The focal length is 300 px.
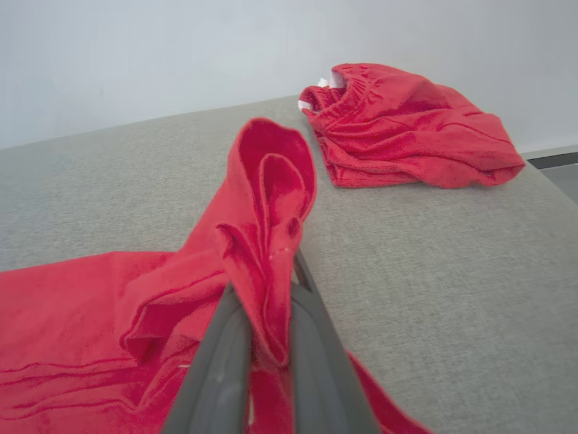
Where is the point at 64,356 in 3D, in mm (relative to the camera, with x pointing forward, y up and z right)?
(142, -72, -117)

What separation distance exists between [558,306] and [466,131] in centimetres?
13.4

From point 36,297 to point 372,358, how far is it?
20.5cm

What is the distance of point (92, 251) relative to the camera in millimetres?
204

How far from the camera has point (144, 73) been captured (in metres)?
0.494

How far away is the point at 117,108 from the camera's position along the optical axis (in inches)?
20.57

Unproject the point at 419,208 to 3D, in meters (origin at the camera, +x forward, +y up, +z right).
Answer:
(0.217, 0.006, 0.095)

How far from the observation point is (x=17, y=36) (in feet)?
1.420

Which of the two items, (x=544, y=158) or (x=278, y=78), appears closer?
(x=278, y=78)

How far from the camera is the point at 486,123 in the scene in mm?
236

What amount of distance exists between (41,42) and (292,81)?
15.62 inches

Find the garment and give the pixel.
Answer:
[270,199]

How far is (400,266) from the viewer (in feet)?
0.601

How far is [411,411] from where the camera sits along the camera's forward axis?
0.129 m

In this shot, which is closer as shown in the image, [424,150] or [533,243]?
[533,243]

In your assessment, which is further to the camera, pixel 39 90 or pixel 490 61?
pixel 490 61

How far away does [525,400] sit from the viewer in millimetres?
128

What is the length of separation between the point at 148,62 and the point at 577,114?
0.883 m
